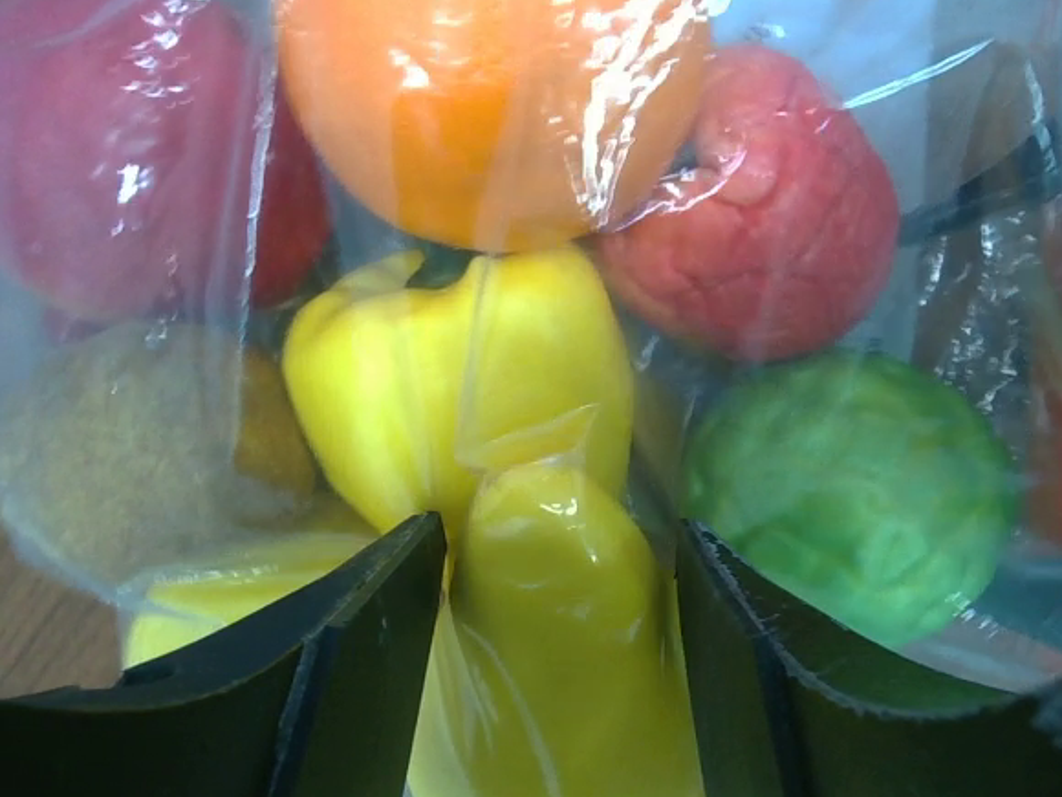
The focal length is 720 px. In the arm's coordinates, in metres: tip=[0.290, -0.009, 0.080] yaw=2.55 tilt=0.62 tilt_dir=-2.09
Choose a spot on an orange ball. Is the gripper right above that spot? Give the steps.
Orange ball: at (498, 107)
Where the gripper would land: (558, 532)
Gap right in the image ≈ -0.010 m
Gap up in the image ≈ 0.083 m
Image right, in the arm's axes = (cos(yaw), sin(yaw)) = (cos(2.55), sin(2.55)) = (-0.830, 0.558)
Image up, in the arm's axes = (-sin(yaw), cos(yaw)) = (-0.558, -0.830)
Move = gap right · image right + gap up · image up = -0.010 · (-0.830, 0.558) + 0.083 · (-0.558, -0.830) = (-0.038, -0.074) m
Target = tip + move = (0.290, -0.009) + (-0.038, -0.074) = (0.252, -0.083) m
Length of the move = √((-0.038)² + (-0.074)²) = 0.083 m
Lined up (within 0.02 m)? 0.083 ≥ 0.02, so no
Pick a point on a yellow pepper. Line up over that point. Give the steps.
Yellow pepper: at (425, 391)
Where the gripper would land: (558, 532)
Gap right in the image ≈ -0.023 m
Gap up in the image ≈ 0.032 m
Image right, in the arm's axes = (cos(yaw), sin(yaw)) = (cos(2.55), sin(2.55)) = (-0.830, 0.558)
Image up, in the arm's axes = (-sin(yaw), cos(yaw)) = (-0.558, -0.830)
Move = gap right · image right + gap up · image up = -0.023 · (-0.830, 0.558) + 0.032 · (-0.558, -0.830) = (0.001, -0.039) m
Target = tip + move = (0.290, -0.009) + (0.001, -0.039) = (0.291, -0.048) m
Length of the move = √(0.001² + (-0.039)²) = 0.039 m
Lined up before moving (within 0.02 m)? 0.039 ≥ 0.02, so no
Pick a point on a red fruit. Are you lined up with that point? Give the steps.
Red fruit: at (758, 253)
Where the gripper would land: (558, 532)
Gap right in the image ≈ 0.042 m
Gap up in the image ≈ 0.057 m
Image right, in the arm's axes = (cos(yaw), sin(yaw)) = (cos(2.55), sin(2.55)) = (-0.830, 0.558)
Image up, in the arm's axes = (-sin(yaw), cos(yaw)) = (-0.558, -0.830)
Move = gap right · image right + gap up · image up = 0.042 · (-0.830, 0.558) + 0.057 · (-0.558, -0.830) = (-0.067, -0.024) m
Target = tip + move = (0.290, -0.009) + (-0.067, -0.024) = (0.223, -0.033) m
Length of the move = √((-0.067)² + (-0.024)²) = 0.071 m
Lined up (within 0.02 m)? 0.071 ≥ 0.02, so no
